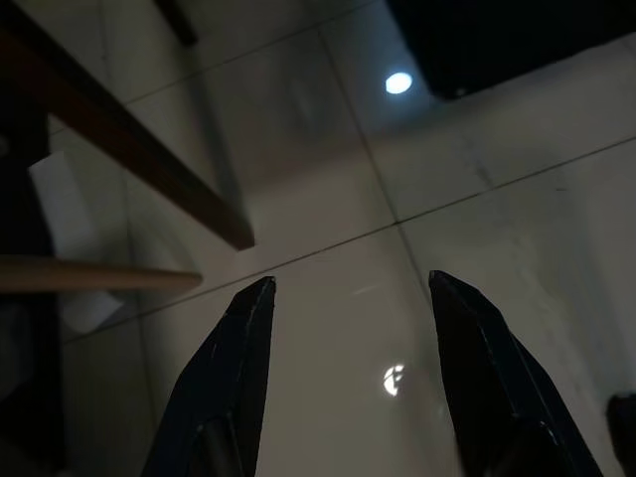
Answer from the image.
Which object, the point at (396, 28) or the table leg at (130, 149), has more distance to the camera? The point at (396, 28)
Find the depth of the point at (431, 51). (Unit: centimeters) 90.9 centimeters
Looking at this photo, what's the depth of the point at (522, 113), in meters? 0.839 meters
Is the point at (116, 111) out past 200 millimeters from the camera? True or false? True
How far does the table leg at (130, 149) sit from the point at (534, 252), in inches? 26.6 inches
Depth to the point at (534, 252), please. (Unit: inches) 28.6 inches
